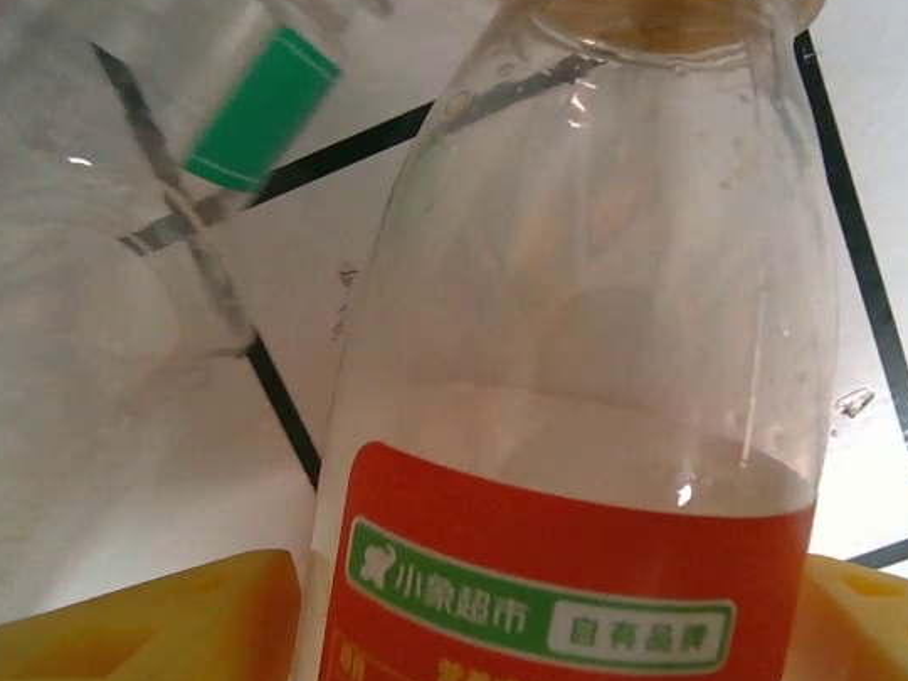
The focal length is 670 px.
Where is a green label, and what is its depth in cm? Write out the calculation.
Position in the image: (530, 619)
Edges: (346, 565), (727, 651)
Size in pixels = √((727 − 346)² + (651 − 565)²) = 391 px
Actual size ≈ 3.7 cm
Distance from the camera = focal length × actual size / size in pixels = 670 × 3.7 / 391 = 6.3 cm
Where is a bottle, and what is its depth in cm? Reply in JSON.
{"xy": [579, 429], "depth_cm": 6.7}
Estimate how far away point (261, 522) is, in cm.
11.9
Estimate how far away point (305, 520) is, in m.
0.119
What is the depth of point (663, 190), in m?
0.088
